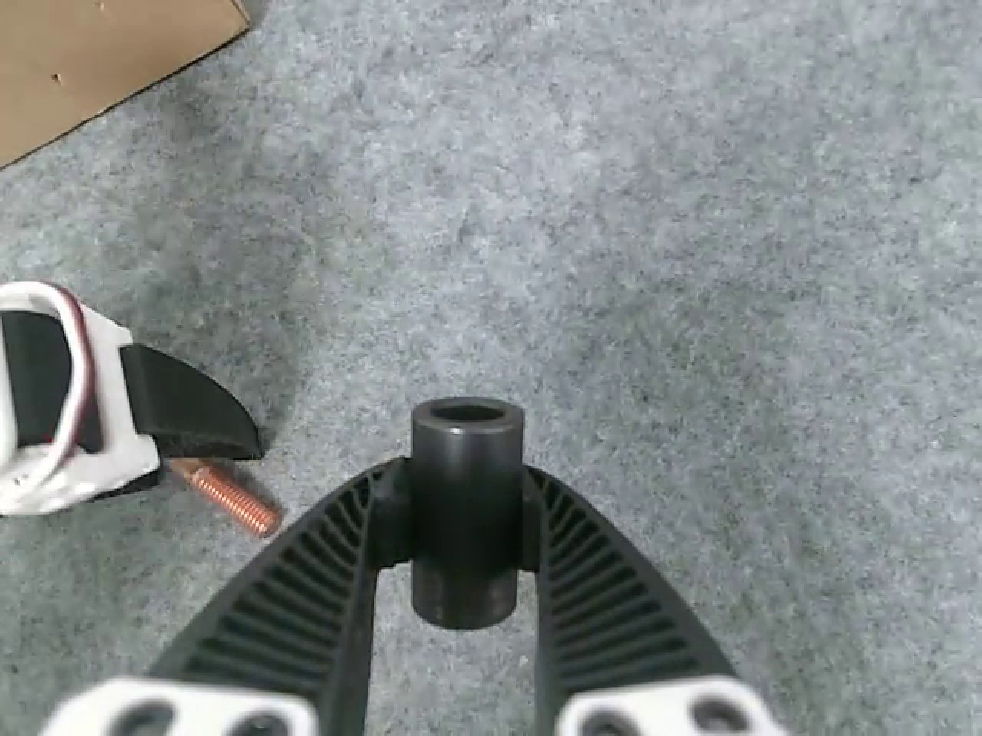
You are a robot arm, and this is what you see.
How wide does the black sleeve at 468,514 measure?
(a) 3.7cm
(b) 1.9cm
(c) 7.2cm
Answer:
(b) 1.9cm
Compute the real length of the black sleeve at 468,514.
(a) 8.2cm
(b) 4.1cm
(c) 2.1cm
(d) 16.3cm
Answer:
(b) 4.1cm
